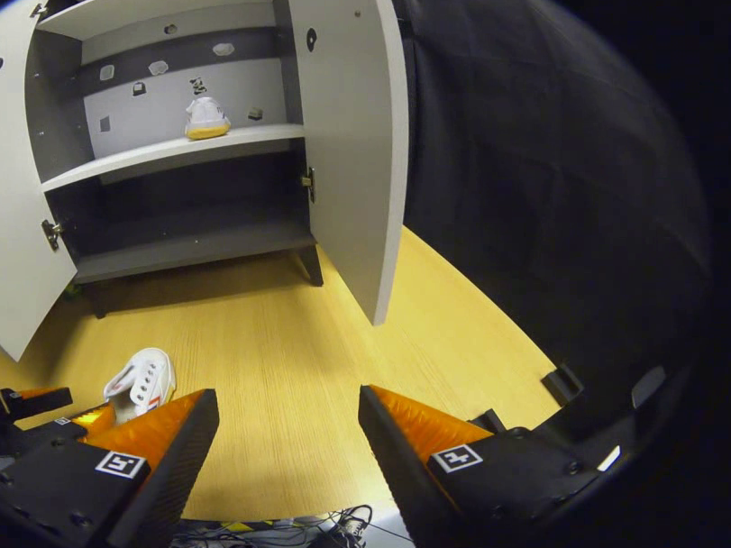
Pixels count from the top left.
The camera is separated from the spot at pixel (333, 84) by 24.1cm.
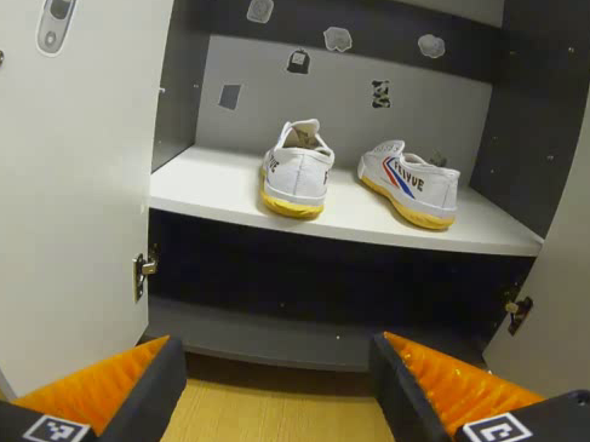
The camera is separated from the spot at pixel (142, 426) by 9.6cm.
